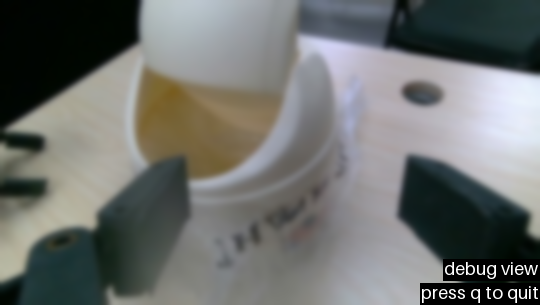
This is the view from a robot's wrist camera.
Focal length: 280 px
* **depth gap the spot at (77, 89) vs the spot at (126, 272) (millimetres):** 433
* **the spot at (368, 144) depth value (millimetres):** 318
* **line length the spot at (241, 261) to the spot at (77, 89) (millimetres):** 509
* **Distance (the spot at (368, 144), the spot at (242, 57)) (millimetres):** 236
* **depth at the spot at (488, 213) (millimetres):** 65
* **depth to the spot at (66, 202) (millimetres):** 331
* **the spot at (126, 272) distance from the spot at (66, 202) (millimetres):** 339
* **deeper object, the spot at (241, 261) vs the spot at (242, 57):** spot at (241, 261)
